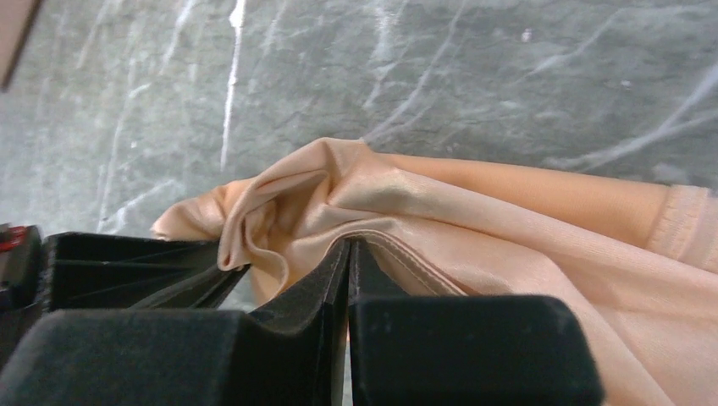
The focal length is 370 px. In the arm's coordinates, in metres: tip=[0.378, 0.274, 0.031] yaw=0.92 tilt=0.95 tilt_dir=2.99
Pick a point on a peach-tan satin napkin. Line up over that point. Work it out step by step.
Peach-tan satin napkin: pixel (474, 227)
Going straight down, the gripper lands at: (376, 240)
Error right in the image ≈ 0.049 m
Error up in the image ≈ 0.011 m
Image right, in the arm's axes = (cos(yaw), sin(yaw)) = (cos(0.92), sin(0.92)) = (0.606, 0.796)
Image up, in the arm's axes = (-sin(yaw), cos(yaw)) = (-0.796, 0.606)
Move = error right · image right + error up · image up = 0.049 · (0.606, 0.796) + 0.011 · (-0.796, 0.606) = (0.021, 0.046) m
Goal = tip + move = (0.378, 0.274) + (0.021, 0.046) = (0.399, 0.320) m
Length of the move = √(0.021² + 0.046²) = 0.051 m
Lined up before moving (within 0.02 m)? 0.051 ≥ 0.02, so no
